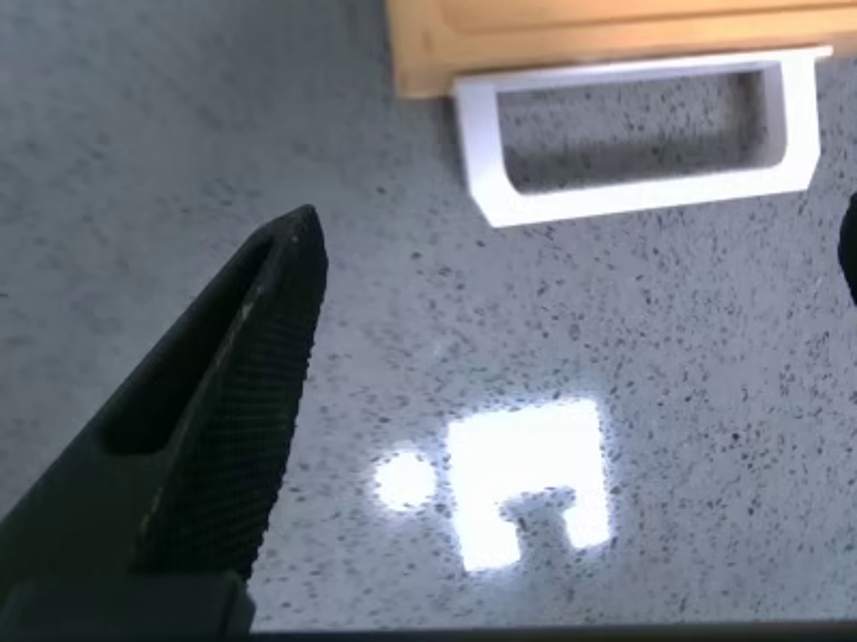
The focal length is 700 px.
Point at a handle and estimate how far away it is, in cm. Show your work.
Pixel: (514, 209)
Edge pixels: (465, 152), (816, 121)
Span in pixels = √((816 - 465)² + (152 - 121)²) = 352 px
Physical span ≈ 14.5 cm
Distance = focal length × physical span / span in pixels = 700 × 14.5 / 352 = 28.8 cm
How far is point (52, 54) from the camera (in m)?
0.27
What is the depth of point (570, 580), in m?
0.32
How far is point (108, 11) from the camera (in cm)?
27.3
